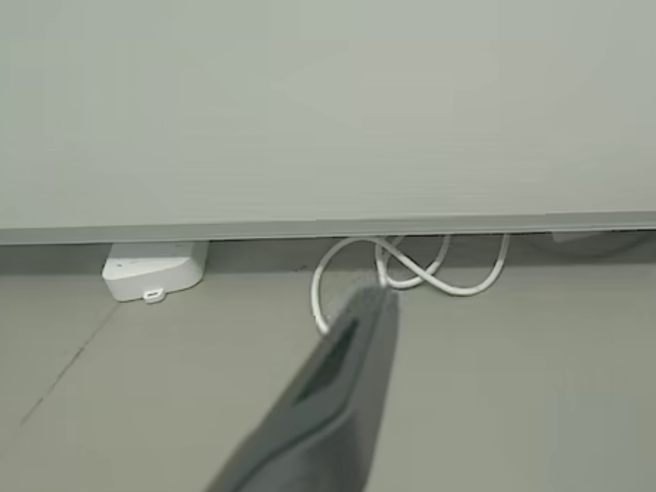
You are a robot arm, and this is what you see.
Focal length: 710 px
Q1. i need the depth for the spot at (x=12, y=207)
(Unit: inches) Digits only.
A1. 32.0

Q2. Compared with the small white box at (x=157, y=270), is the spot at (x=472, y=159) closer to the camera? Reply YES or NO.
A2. YES

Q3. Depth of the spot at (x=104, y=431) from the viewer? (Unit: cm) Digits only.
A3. 67.9

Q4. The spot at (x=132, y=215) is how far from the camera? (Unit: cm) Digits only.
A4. 77.1

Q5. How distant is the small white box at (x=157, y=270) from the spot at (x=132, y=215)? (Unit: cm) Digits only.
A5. 6.5

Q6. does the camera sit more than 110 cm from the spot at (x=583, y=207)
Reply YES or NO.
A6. NO

